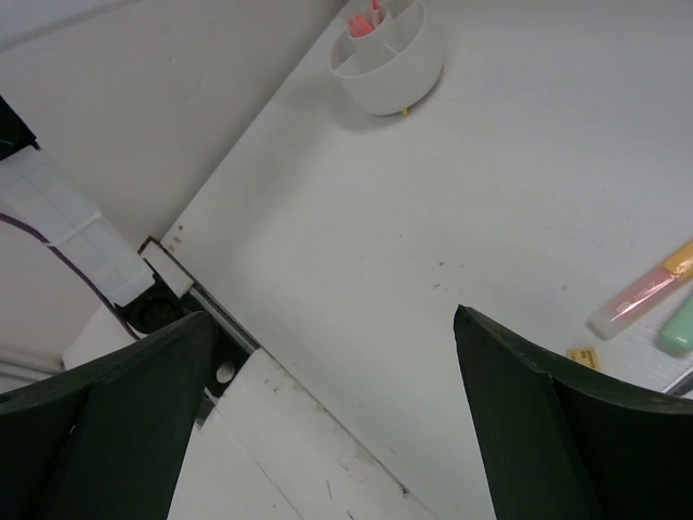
Relative to the gripper, the orange highlighter is on the right.
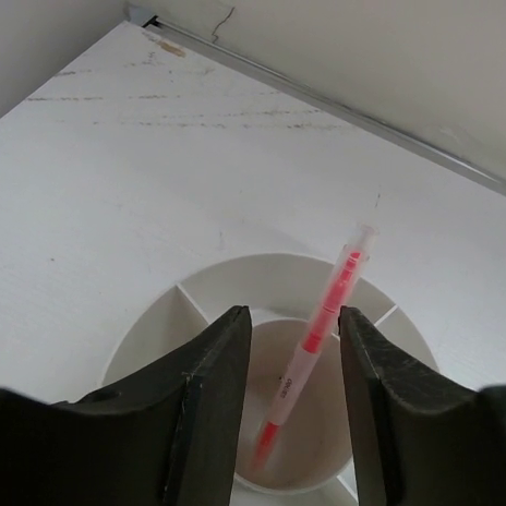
Relative to the gripper, the cup near (167, 316) is on the left.
